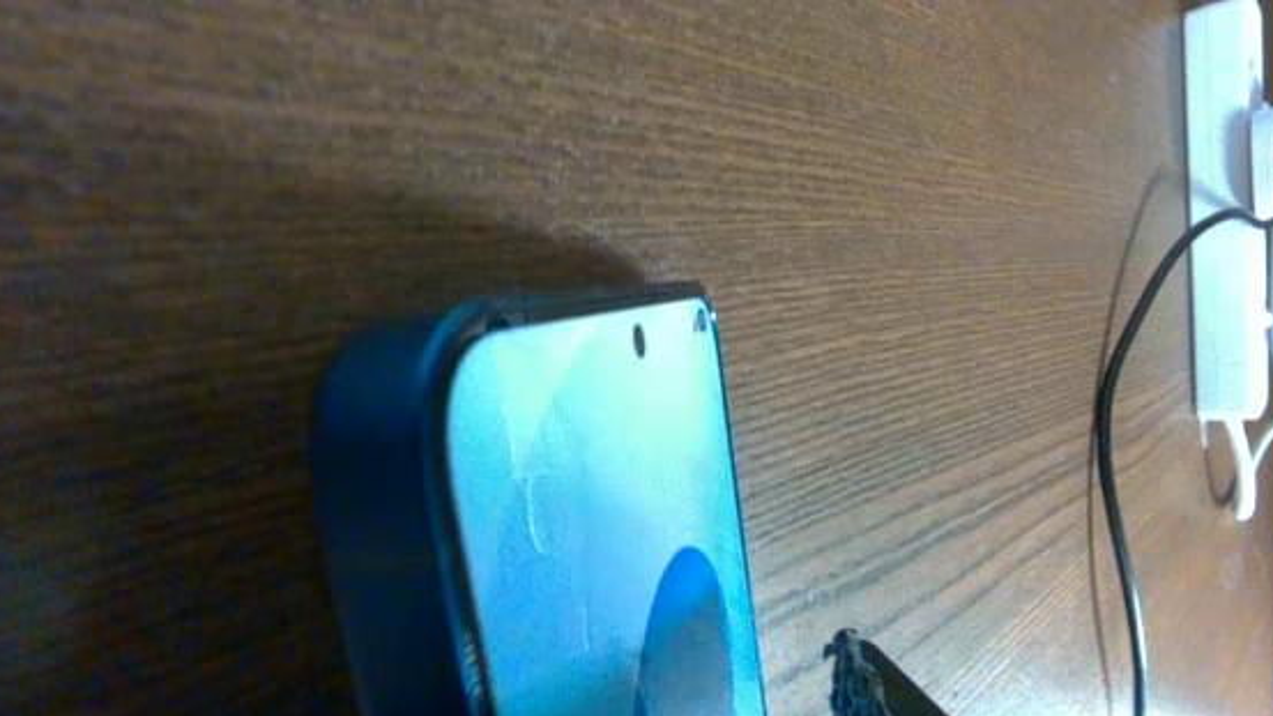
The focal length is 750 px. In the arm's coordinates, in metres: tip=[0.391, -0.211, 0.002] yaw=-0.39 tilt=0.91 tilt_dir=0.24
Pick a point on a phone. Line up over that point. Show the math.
Phone: at (542, 698)
Going straight down, the gripper lands at: (633, 654)
Gap right in the image ≈ -0.035 m
Gap up in the image ≈ 0.009 m (measured parallel to the ground, though from here the point appears below the landing spot)
Image right, in the arm's axes = (cos(yaw), sin(yaw)) = (cos(-0.39), sin(-0.39)) = (0.925, -0.380)
Image up, in the arm's axes = (-sin(yaw), cos(yaw)) = (0.380, 0.925)
Move = gap right × image right + gap up × image up = -0.035 × (0.925, -0.380) + 0.009 × (0.380, 0.925) = (-0.029, 0.022) m
Goal = tip + move = (0.391, -0.211) + (-0.029, 0.022) = (0.362, -0.189) m
Length of the move = √((-0.029)² + 0.022²) = 0.036 m
Lined up before the move (within 0.02 m)? 0.036 ≥ 0.02, so no
